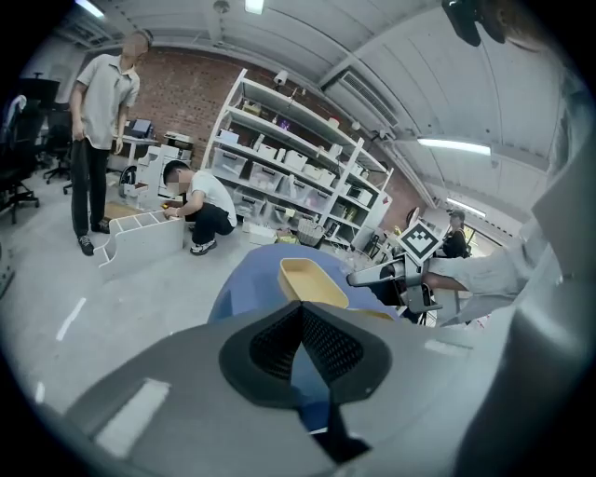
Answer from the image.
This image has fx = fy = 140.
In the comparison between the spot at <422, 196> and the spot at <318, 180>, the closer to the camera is the spot at <318, 180>.
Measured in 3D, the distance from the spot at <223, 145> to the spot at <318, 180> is 1.60 meters.
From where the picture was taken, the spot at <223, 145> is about 1.81 meters away.
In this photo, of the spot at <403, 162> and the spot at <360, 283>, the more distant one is the spot at <403, 162>.
